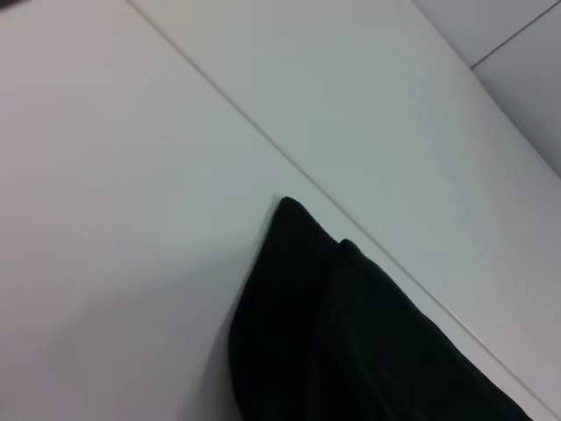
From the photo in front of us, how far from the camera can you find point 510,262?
1.727 feet

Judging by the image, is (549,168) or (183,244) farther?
(549,168)

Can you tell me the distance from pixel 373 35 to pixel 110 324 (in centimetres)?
50.2

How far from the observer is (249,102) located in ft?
1.130

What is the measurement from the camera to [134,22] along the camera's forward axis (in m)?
0.303

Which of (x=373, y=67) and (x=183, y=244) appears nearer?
(x=183, y=244)

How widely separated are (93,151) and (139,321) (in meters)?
0.078

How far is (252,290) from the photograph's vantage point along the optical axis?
25.3 centimetres

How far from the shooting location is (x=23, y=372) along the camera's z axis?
6.63 inches

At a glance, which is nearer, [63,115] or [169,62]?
[63,115]

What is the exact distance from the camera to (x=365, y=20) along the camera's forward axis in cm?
60.9

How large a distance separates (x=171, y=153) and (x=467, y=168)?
1.360ft

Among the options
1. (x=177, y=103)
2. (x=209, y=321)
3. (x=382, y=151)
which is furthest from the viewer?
(x=382, y=151)

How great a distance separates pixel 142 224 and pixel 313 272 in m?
0.097

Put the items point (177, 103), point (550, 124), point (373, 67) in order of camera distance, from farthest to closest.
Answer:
point (550, 124)
point (373, 67)
point (177, 103)

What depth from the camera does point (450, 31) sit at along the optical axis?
83.1cm

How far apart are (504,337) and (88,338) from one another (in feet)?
1.139

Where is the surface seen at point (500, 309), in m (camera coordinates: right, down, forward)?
(0.189, 0.080, 0.450)

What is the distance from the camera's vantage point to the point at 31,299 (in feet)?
0.596

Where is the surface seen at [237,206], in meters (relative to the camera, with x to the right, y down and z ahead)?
(-0.019, -0.004, 0.282)

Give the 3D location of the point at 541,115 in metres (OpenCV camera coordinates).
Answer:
(0.426, -0.158, 0.862)

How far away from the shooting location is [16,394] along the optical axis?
0.164 meters

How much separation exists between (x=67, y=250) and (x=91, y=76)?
3.81 inches
